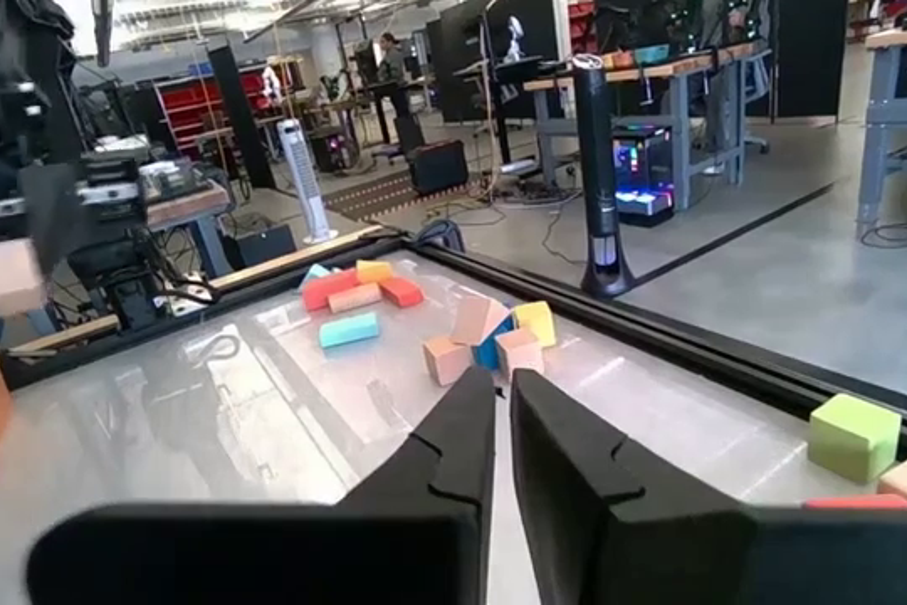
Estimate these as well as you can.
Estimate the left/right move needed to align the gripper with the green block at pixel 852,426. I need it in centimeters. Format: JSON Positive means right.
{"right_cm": 20.6}
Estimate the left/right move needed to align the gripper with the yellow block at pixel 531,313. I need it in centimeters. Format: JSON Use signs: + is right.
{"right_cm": 6.7}
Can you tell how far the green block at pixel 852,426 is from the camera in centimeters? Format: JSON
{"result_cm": 28.4}
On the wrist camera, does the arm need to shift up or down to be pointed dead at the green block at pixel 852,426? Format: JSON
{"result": "down"}
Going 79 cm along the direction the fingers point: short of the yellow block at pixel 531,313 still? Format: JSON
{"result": false}
